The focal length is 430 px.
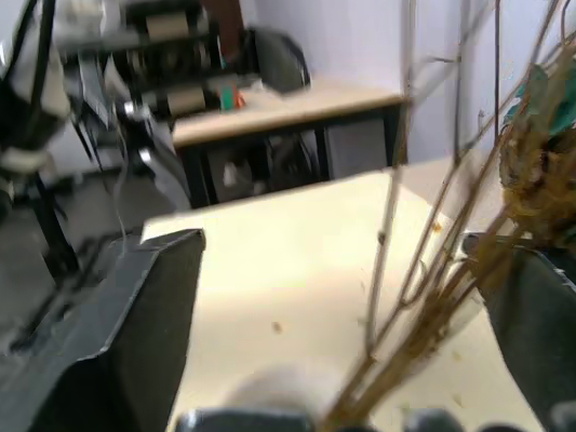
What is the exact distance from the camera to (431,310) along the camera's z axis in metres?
0.09

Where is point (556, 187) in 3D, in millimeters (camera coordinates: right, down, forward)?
(51, -5, 79)

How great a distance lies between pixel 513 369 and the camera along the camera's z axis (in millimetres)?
86

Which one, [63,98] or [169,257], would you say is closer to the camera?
[169,257]

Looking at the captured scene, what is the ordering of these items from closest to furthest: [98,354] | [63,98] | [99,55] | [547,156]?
[98,354]
[547,156]
[99,55]
[63,98]

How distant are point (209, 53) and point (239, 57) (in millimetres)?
25

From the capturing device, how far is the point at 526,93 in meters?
0.09

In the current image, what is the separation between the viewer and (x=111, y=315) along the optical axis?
6.5cm

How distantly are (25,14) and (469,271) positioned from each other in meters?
0.29

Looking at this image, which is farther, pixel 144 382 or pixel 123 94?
pixel 123 94

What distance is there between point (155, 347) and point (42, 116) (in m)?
0.30

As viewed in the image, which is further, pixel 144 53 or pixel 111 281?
pixel 144 53

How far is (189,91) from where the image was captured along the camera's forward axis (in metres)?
0.23

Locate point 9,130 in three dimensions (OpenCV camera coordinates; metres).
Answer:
(-0.199, -0.061, 0.303)

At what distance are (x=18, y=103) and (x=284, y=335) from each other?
0.899 ft

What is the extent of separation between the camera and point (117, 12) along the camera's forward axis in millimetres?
215

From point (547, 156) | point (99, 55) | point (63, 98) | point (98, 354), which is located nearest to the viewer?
point (98, 354)

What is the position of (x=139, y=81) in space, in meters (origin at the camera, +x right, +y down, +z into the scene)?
(-0.075, -0.069, 0.215)

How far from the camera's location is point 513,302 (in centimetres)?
8.3

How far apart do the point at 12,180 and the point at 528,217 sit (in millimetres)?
356

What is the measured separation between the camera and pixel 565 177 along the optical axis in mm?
79

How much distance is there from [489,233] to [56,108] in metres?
0.33

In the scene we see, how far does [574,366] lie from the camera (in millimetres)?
69
